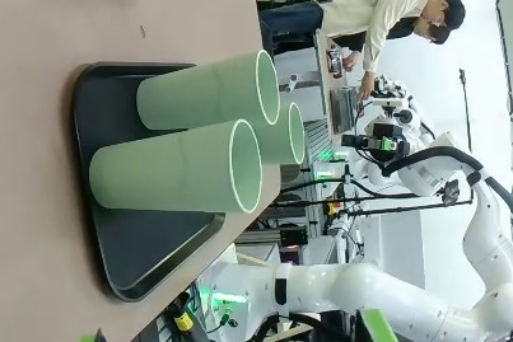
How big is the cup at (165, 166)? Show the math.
Actual size ≈ 16.4 cm
Endpoints: (91, 166), (261, 166)
Size in pixels = 261 - 91 = 170 px
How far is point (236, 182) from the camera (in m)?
0.430
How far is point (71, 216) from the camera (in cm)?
42.4
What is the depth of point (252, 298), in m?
0.930
